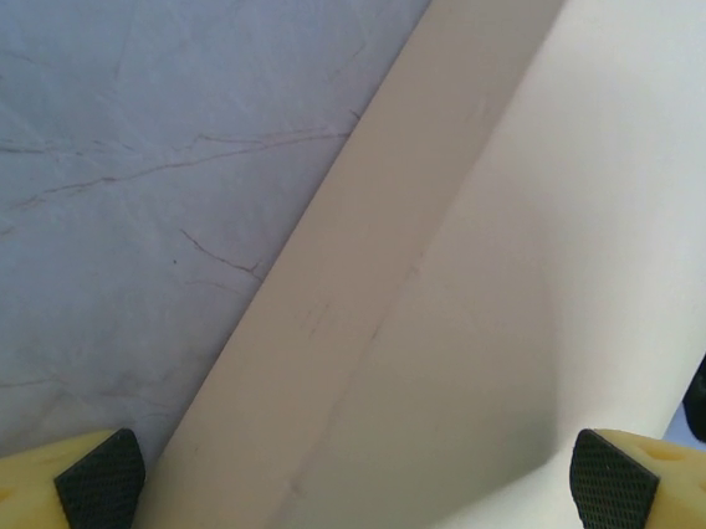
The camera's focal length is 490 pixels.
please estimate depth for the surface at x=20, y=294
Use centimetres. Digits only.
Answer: 7.6
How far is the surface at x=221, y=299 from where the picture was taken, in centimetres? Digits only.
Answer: 9.5
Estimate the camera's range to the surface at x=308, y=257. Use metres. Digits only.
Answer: 0.092
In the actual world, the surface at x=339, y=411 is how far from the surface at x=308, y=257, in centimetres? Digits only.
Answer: 3.1
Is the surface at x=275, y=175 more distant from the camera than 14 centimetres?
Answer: no
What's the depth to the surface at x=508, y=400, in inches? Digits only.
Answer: 3.5
